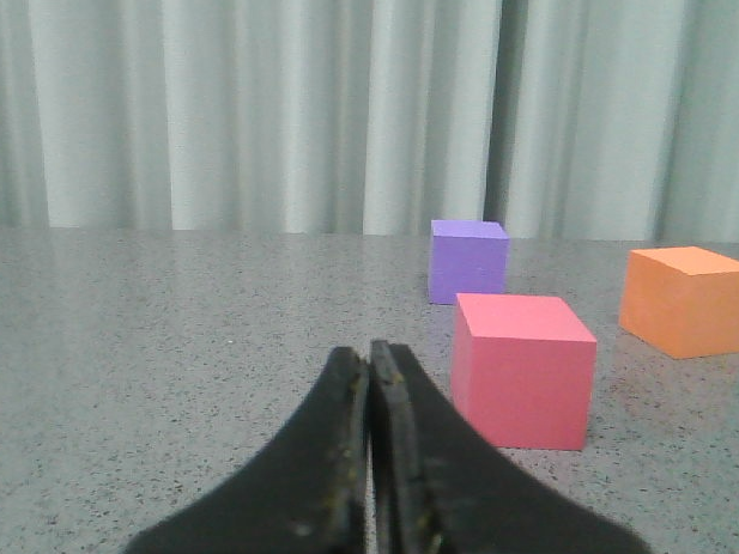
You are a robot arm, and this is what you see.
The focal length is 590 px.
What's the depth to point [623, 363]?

Approximately 40.0 centimetres.

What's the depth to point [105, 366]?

Approximately 37.2 centimetres.

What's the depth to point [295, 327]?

Approximately 43.8 centimetres.

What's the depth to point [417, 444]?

Approximately 7.6 centimetres.

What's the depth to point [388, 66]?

Approximately 65.5 centimetres.

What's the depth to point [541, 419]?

Approximately 29.7 centimetres.

